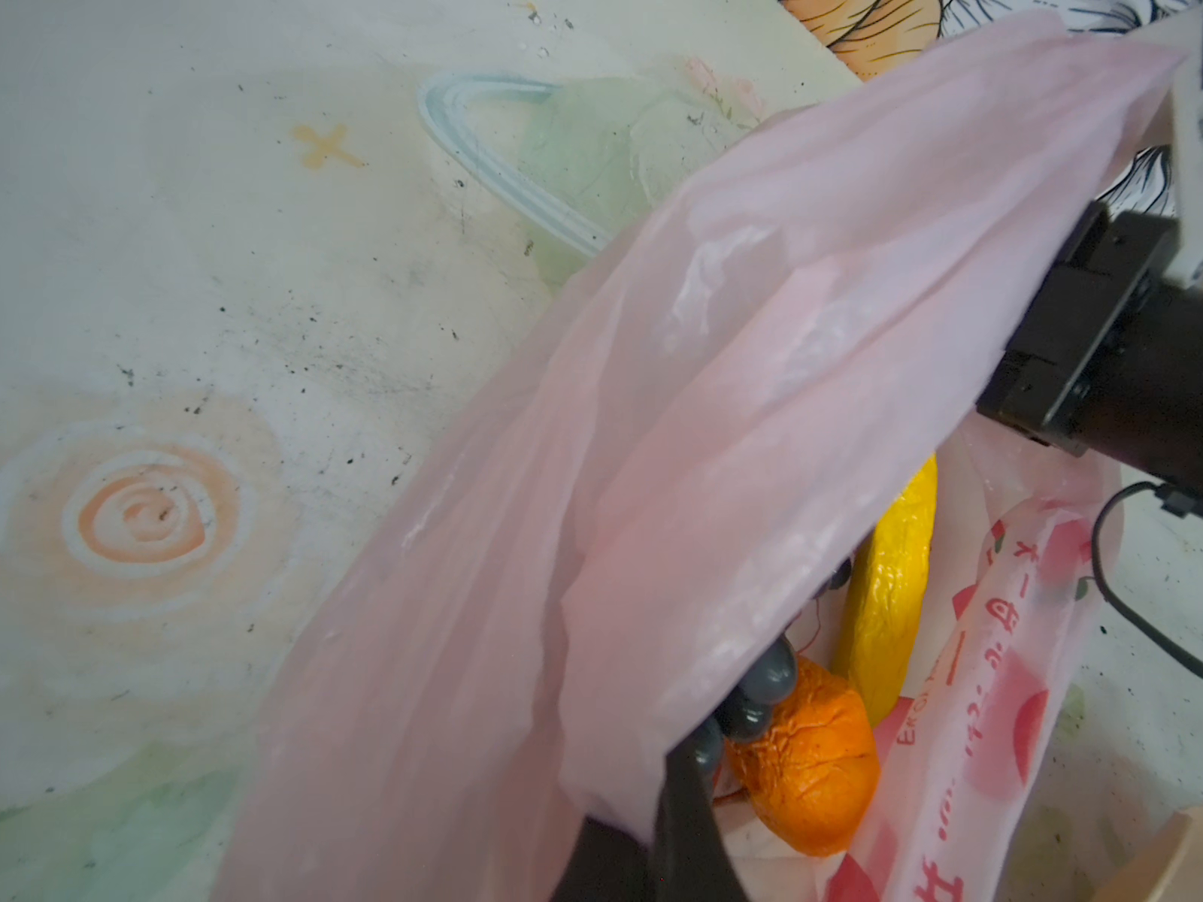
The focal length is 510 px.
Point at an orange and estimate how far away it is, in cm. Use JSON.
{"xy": [806, 772], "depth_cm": 15.3}
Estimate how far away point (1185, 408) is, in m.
0.140
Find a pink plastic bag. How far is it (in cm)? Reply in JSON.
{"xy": [746, 373], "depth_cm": 7.4}
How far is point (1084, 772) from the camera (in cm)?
28.0
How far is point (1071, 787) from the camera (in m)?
0.273
